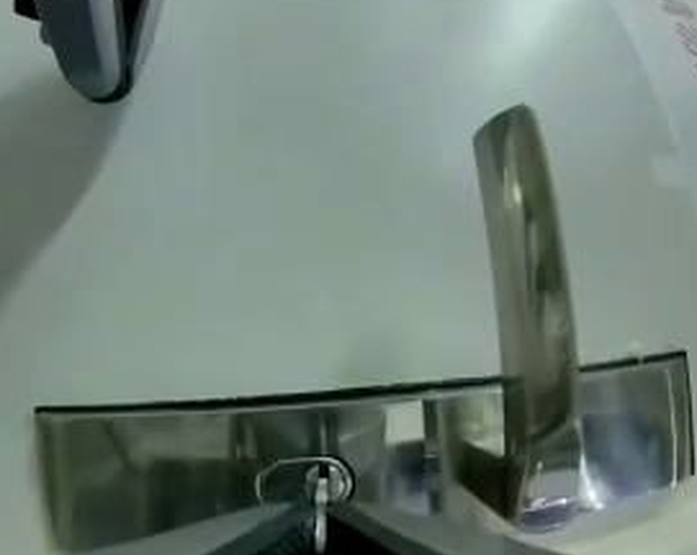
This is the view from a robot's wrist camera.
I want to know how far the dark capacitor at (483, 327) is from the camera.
I can't answer that: there isn't a dark capacitor in the photo.
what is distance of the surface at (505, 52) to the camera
20.9 cm
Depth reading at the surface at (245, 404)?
15.8 cm
